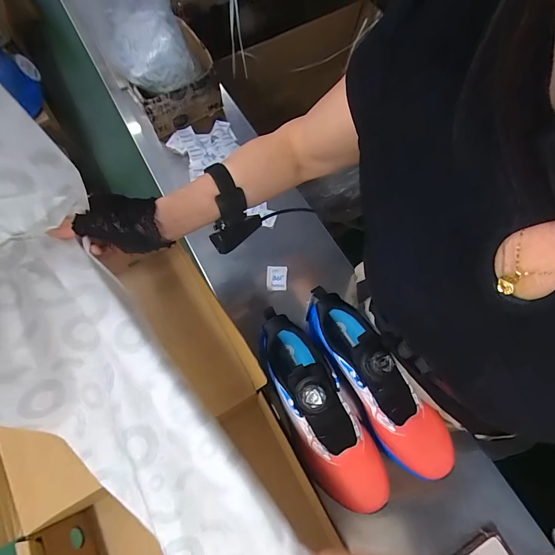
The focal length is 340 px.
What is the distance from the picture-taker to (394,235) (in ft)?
1.295

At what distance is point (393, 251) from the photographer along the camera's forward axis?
0.402 meters

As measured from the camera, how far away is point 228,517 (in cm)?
38.7

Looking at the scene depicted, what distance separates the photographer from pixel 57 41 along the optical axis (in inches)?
31.51

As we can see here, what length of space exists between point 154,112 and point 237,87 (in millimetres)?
659

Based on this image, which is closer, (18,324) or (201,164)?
(18,324)

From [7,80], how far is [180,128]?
11.44 inches

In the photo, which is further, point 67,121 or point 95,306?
point 67,121

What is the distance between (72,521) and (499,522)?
584mm

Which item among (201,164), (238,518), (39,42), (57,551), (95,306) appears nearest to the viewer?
(95,306)

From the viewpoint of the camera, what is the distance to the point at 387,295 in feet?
1.373

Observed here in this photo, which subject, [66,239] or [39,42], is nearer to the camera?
[66,239]

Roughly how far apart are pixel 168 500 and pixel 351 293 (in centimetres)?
40.8

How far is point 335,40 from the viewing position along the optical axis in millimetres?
1229

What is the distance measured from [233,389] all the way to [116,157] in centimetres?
80.1

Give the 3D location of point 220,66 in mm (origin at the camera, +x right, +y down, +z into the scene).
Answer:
(-172, -635, 1008)

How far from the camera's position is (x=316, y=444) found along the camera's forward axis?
1.396ft

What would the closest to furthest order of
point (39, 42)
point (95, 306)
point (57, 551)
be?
1. point (95, 306)
2. point (57, 551)
3. point (39, 42)

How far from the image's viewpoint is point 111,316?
348mm

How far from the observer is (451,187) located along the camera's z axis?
0.358 m

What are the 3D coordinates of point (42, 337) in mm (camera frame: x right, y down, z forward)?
(-260, 66, 372)

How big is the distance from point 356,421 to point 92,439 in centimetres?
33.1

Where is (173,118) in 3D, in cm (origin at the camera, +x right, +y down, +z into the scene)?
(-21.2, -32.4, 68.6)
